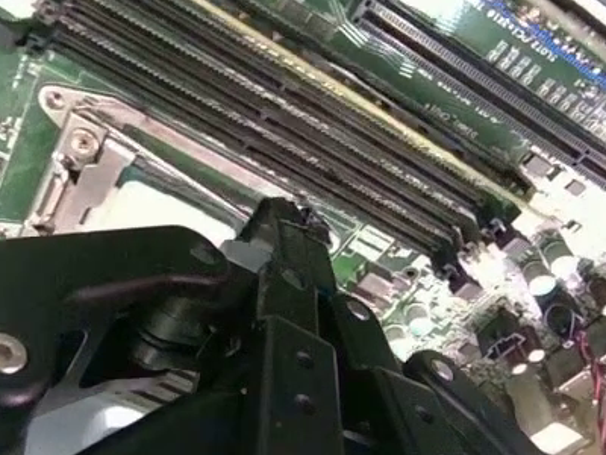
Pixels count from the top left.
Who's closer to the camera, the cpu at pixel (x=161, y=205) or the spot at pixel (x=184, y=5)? Looks like the spot at pixel (x=184, y=5).
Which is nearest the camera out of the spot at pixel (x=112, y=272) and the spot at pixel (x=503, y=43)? The spot at pixel (x=112, y=272) is in front.
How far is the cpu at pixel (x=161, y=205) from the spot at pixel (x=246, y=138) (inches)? I get 1.3 inches.
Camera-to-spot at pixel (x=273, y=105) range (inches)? It's 6.8 inches away.
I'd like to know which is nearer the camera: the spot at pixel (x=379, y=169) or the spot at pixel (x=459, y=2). The spot at pixel (x=459, y=2), I think.
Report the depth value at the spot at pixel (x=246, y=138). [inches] I'd estimate 6.9 inches.
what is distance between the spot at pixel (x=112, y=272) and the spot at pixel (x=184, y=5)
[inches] Somewhere around 3.6 inches.
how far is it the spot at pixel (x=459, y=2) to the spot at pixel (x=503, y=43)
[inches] Looks like 0.7 inches.
